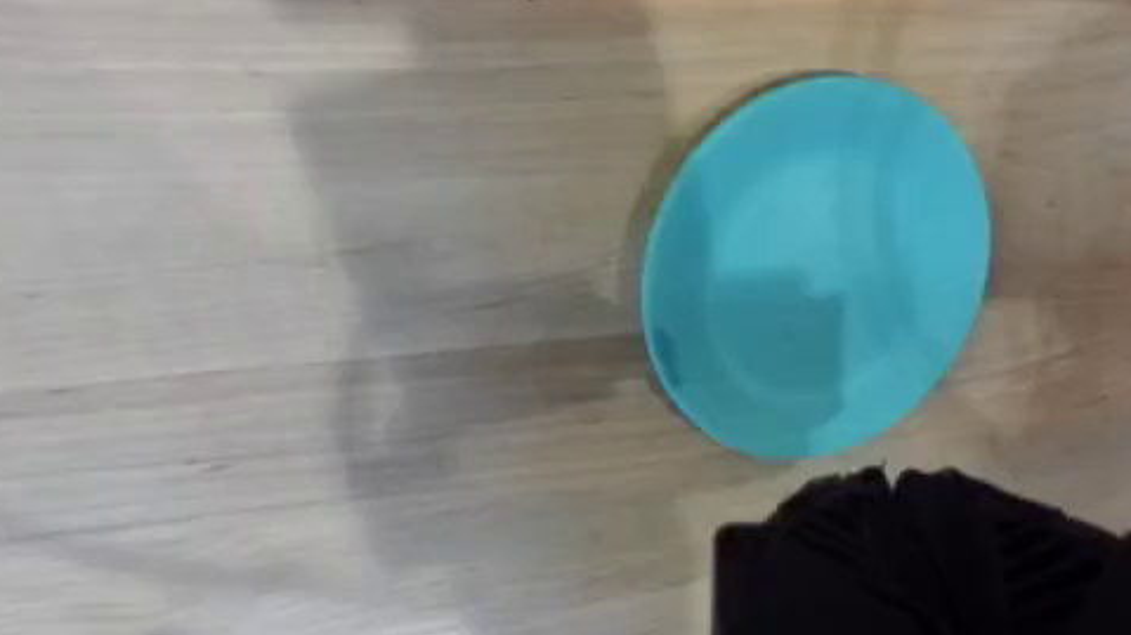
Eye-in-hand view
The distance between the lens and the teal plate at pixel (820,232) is 25.6 cm.
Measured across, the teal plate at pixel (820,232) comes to 11.4 cm.
